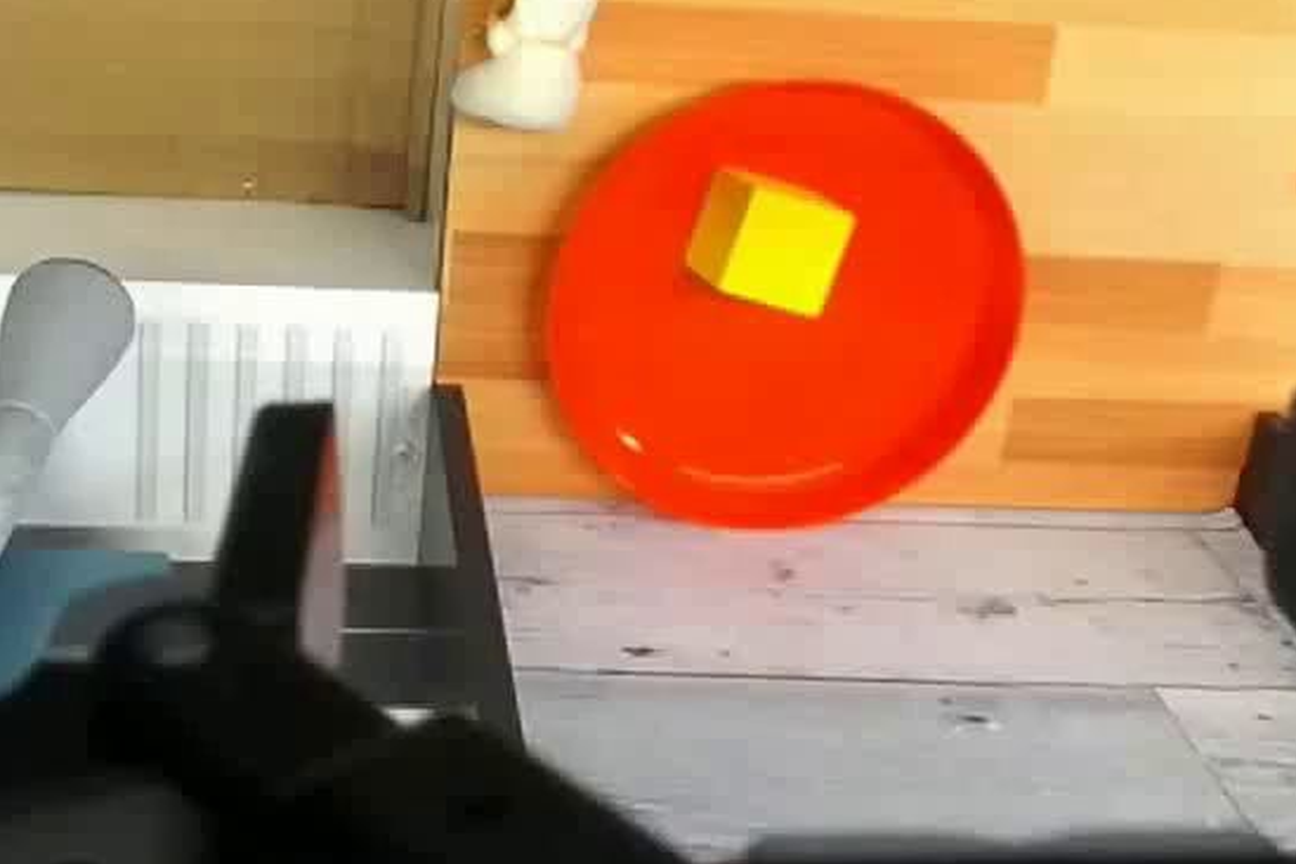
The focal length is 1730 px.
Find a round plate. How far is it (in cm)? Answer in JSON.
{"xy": [697, 395], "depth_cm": 69.8}
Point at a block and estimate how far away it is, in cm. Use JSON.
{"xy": [770, 246], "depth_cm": 65.5}
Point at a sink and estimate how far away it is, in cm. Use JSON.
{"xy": [27, 29], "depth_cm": 71.0}
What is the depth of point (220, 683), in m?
0.110
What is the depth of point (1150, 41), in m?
0.670
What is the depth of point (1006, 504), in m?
0.743
